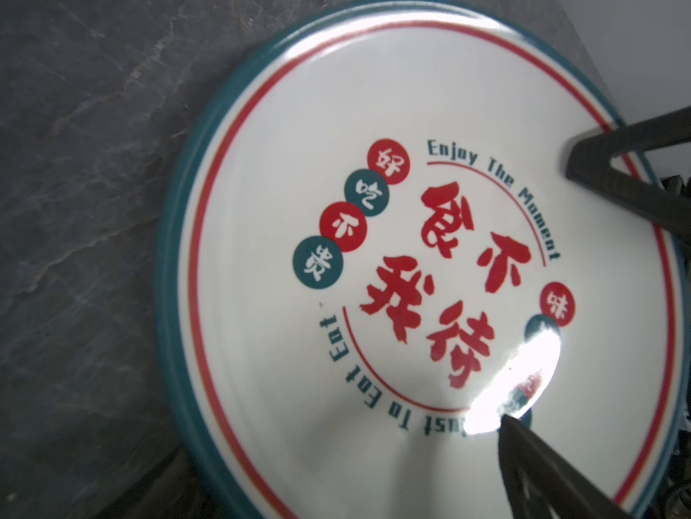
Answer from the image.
Can you tell how far point (x=552, y=183) is from the camera? Roughly is fine. Say it as you would aloud.
one hundred thirty-two millimetres
Can you estimate how far point (x=38, y=81) is from point (x=512, y=43)? Roughly is fine. Say it as you would aloud.
one hundred eighty-two millimetres
Can you tell how far point (x=38, y=81) is from the camera? Roughly is fine. Say it as you would aloud.
one hundred four millimetres
does point (x=315, y=252) sit closer to the lens than point (x=519, y=196) does
True or false?
true
Could you estimate how far point (x=431, y=297) is from the camera? Roughly is fine. Say it as you would aloud.
one hundred fourteen millimetres
How far do you reckon point (x=552, y=183) is from point (x=519, y=196)? Roughly is fine. Say it as you would aloud.
nineteen millimetres
